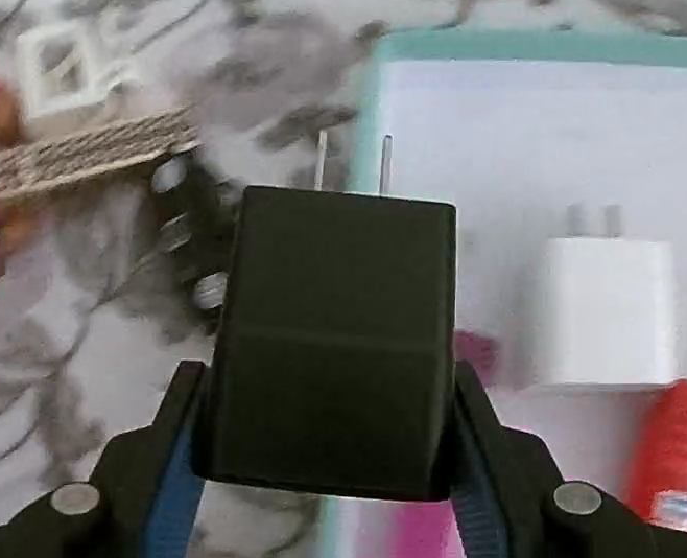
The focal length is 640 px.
<question>What is the distance between the point at (144, 303) and the point at (524, 321), measured point to point (millimeters)?</question>
<answer>130 mm.</answer>
<question>the camera and the point at (144, 303) more than 100 mm apart?</question>
<answer>Yep.</answer>
<question>Could you tell me how far apart the point at (324, 139) and the point at (639, 214) really are (millimeters)?</question>
<answer>116 mm.</answer>
<question>What distance is the point at (393, 374) from the camera at (millimeters)?</question>
<answer>101 mm.</answer>
<question>How far from the camera would you say the point at (399, 533) is (millimeters)?</question>
<answer>178 mm.</answer>
<question>What's nearer the camera in this picture, the point at (333, 479) or the point at (524, 321)?</question>
<answer>The point at (333, 479).</answer>
<question>Tell me how far into the scene the point at (324, 139) sits, measured from the camera. [millimeters]</question>
<answer>231 mm.</answer>
